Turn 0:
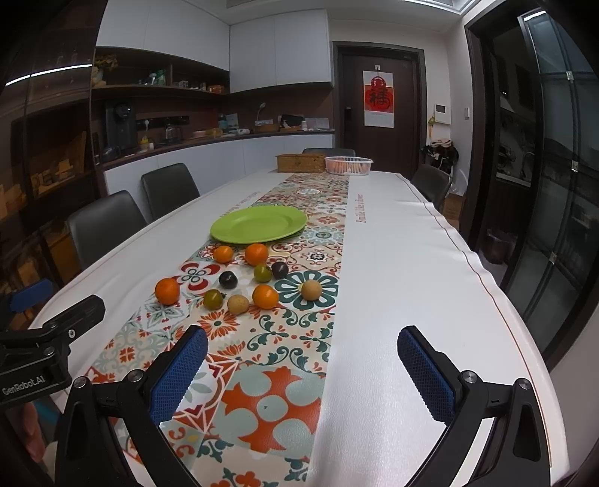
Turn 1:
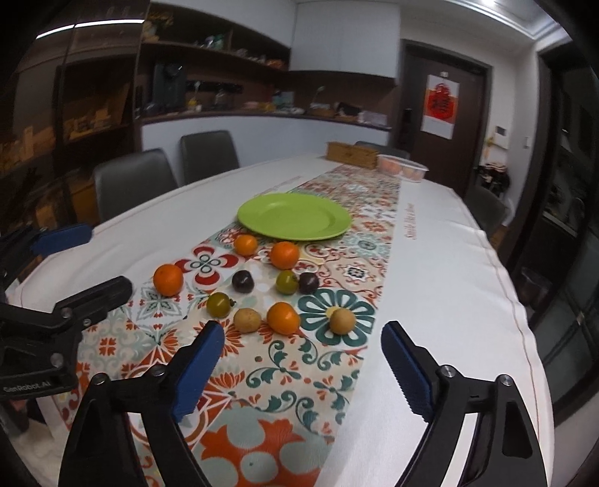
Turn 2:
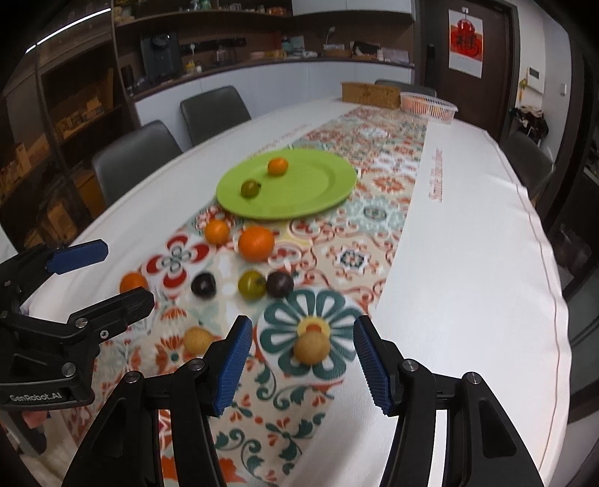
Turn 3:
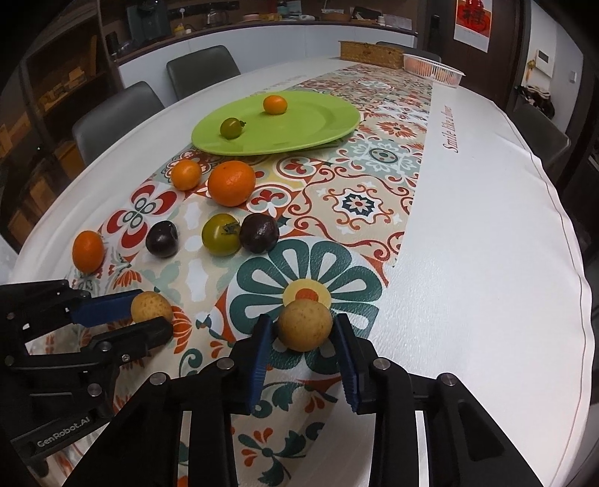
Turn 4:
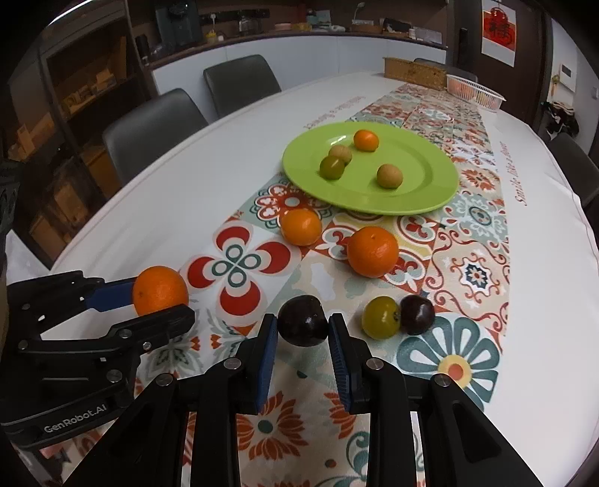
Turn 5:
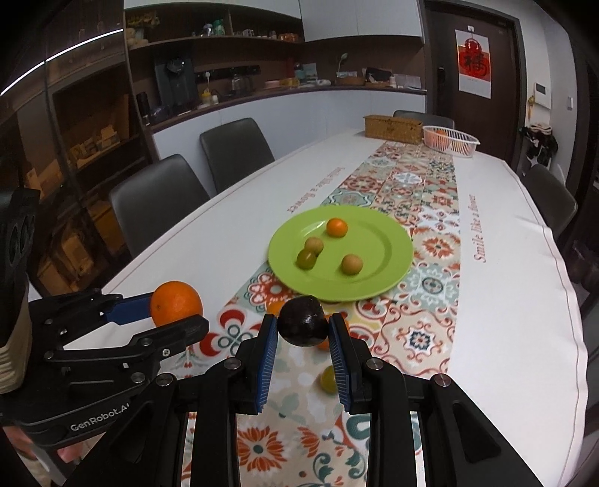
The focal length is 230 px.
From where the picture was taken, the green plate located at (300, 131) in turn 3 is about 24.9 cm away.
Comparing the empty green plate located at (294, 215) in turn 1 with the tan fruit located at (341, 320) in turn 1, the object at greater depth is the empty green plate.
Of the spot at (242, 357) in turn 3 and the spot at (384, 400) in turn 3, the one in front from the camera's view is the spot at (384, 400) in turn 3.
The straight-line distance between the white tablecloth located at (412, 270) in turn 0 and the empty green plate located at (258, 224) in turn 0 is 35.3 cm.
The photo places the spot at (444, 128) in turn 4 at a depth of 35.6 cm.
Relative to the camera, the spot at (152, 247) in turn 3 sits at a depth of 14.7 cm.
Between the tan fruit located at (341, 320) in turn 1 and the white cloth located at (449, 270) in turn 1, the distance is 26.6 cm.
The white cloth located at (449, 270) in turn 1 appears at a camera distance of 35.9 cm.
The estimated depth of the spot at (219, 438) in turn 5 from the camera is 4.4 cm.
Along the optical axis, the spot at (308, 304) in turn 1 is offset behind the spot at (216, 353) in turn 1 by 16.8 cm.
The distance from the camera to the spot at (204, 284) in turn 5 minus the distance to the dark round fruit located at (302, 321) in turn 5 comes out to 22.9 cm.
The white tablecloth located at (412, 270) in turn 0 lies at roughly 36.2 cm from the camera.
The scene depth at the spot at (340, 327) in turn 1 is 22.6 cm.
